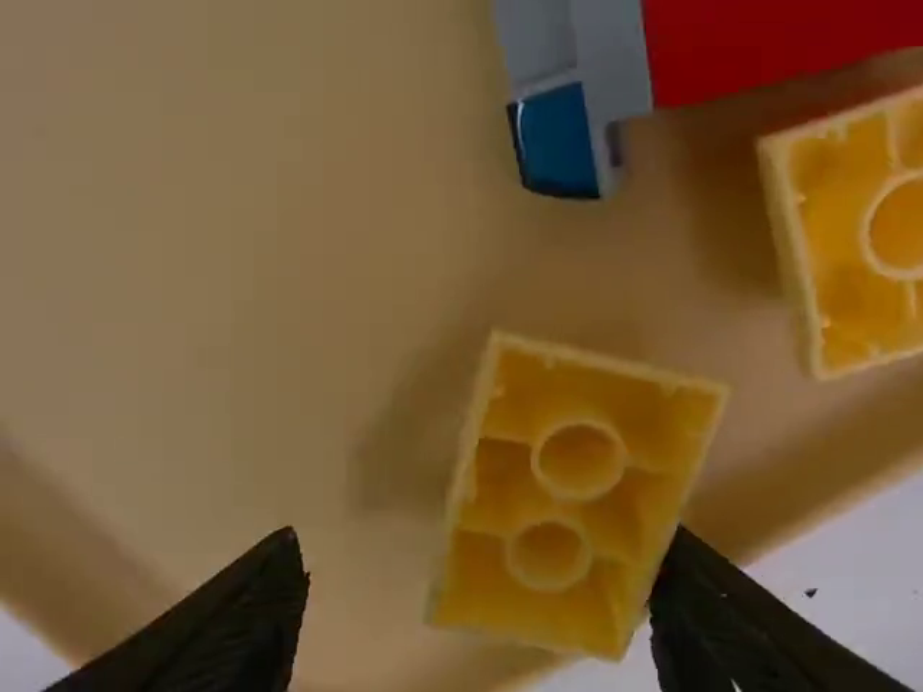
### I want to know the distance between the gripper fingertips and the red toy.
[a] 0.020 m
[b] 0.041 m
[c] 0.084 m
[d] 0.010 m
[c] 0.084 m

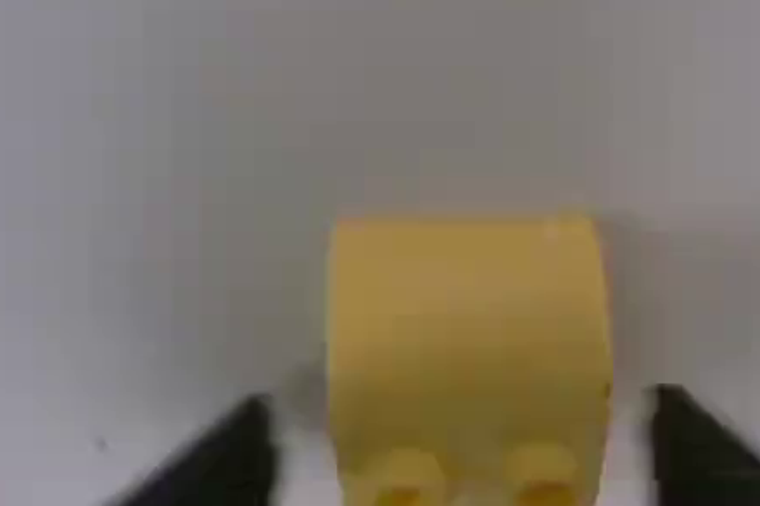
### I want to know the distance between the gripper fingertips and the yellow block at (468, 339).
[a] 0.013 m
[b] 0.027 m
[b] 0.027 m

